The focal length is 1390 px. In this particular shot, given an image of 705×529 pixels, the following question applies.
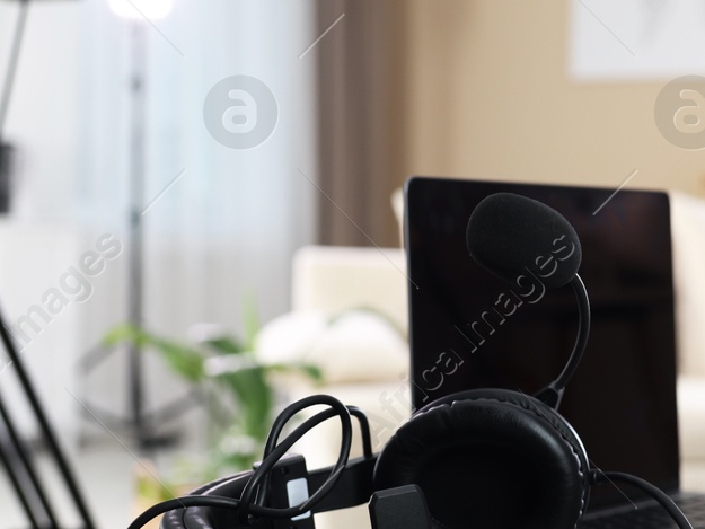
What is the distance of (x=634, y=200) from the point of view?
1.16 meters

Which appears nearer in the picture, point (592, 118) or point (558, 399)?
point (558, 399)

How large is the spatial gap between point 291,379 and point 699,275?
3.53 feet

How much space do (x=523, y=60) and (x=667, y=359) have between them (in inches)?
179

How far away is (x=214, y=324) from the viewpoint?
16.2ft

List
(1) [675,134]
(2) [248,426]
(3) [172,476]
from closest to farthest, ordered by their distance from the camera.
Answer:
(2) [248,426] → (3) [172,476] → (1) [675,134]

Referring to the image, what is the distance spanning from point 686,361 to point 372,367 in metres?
0.91

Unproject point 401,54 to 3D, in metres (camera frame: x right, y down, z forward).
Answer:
(0.21, -0.88, 5.88)

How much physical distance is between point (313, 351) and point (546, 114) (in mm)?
2951

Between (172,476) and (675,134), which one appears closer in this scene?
(172,476)

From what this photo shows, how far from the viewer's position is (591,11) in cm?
544

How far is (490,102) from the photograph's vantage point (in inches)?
223

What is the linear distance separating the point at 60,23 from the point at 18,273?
0.81m

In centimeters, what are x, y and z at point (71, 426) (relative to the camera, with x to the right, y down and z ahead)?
(-86, 50, 433)

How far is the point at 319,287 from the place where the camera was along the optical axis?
315cm

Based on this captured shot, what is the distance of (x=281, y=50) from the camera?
202 inches

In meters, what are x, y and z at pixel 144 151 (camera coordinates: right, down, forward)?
(-0.68, -0.37, 4.67)

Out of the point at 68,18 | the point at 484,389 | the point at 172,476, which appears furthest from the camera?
the point at 68,18

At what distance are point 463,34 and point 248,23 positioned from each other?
3.64 ft

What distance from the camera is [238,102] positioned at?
4955mm

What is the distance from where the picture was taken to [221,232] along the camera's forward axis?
492 cm

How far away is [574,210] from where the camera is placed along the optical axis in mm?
1094

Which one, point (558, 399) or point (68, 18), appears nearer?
point (558, 399)
